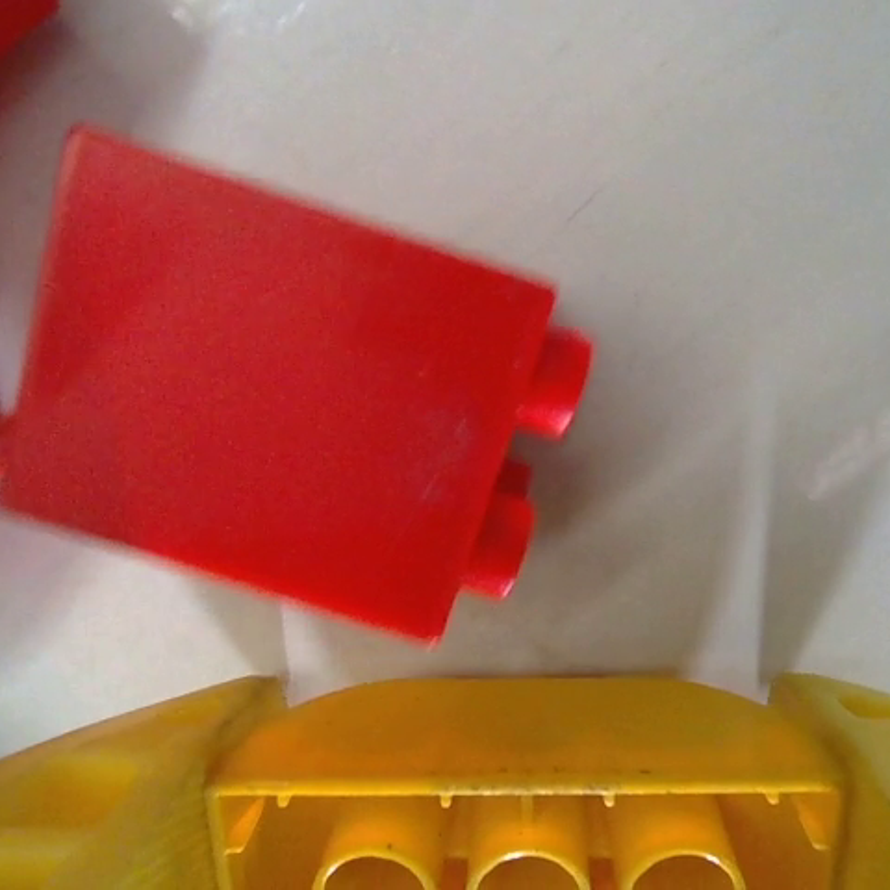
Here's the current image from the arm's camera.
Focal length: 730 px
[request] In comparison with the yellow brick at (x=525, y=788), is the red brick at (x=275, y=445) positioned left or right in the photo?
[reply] Left
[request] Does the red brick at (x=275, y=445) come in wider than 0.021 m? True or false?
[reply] True
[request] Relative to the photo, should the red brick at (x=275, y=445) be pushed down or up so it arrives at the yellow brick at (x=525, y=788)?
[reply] Down
